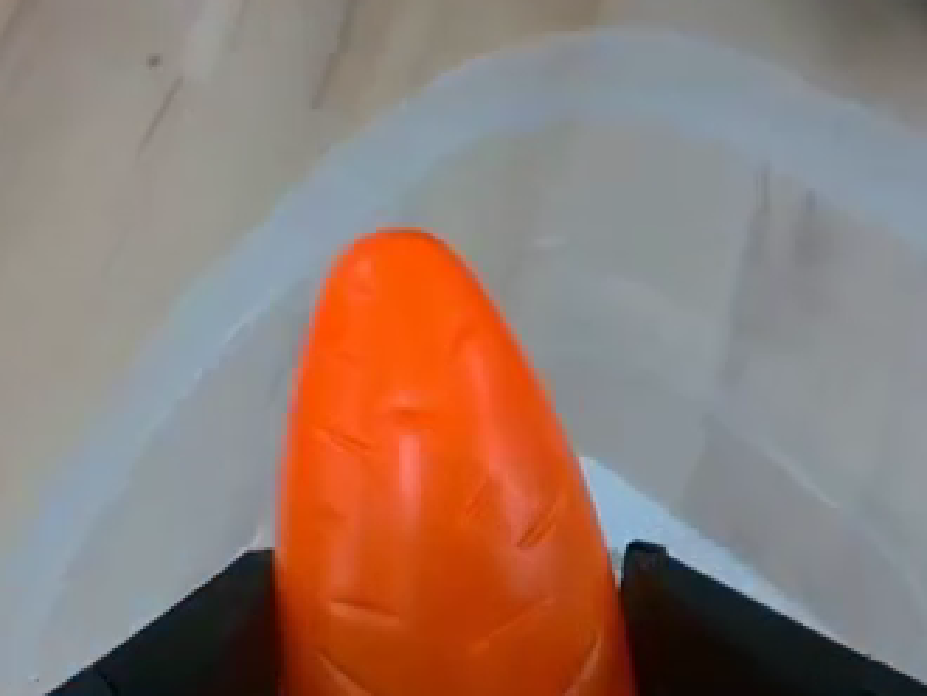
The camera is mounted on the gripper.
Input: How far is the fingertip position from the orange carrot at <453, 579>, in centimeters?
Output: roughly 2.9 cm
